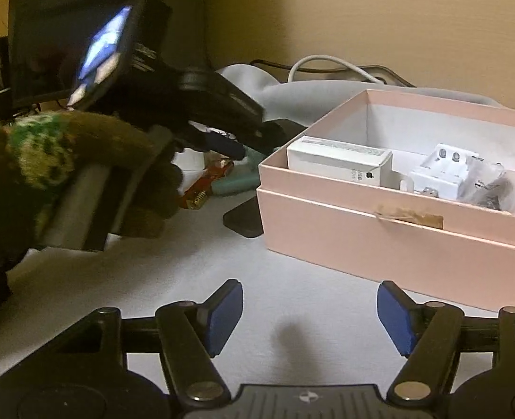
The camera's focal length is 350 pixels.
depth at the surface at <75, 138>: 183 mm
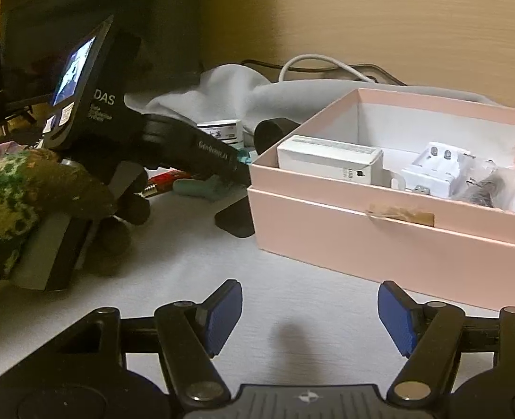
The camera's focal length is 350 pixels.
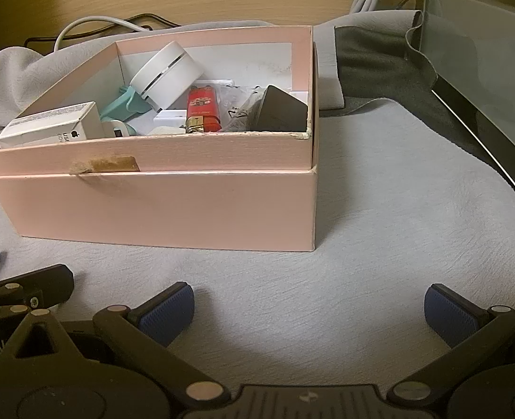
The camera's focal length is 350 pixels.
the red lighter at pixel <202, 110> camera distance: 250 mm
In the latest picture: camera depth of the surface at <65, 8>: 406 mm
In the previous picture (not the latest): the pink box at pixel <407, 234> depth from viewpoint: 183 mm
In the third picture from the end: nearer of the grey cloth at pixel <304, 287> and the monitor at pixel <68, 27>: The grey cloth
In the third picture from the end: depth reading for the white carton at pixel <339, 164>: 220 mm
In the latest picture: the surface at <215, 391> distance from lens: 58 mm
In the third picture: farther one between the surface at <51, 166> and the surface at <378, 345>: The surface at <51, 166>
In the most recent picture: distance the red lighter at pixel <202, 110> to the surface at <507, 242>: 215 mm
